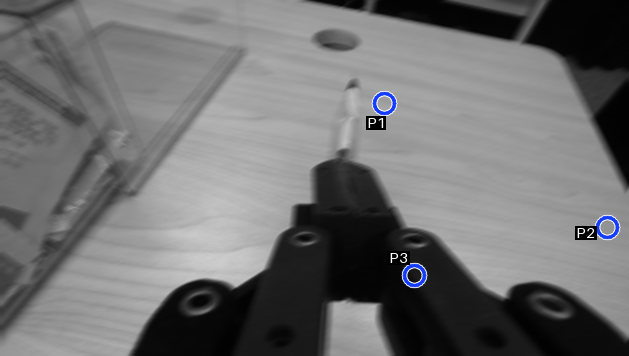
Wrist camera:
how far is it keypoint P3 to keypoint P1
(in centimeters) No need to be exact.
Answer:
The distance from keypoint P3 to keypoint P1 is 24 centimeters.
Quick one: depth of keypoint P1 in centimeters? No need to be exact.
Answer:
Measured from the camera, keypoint P1 is 28 centimeters away.
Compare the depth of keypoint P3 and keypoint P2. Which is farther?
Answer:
Seen from the camera, of keypoint P3 and keypoint P2 the further one is keypoint P2.
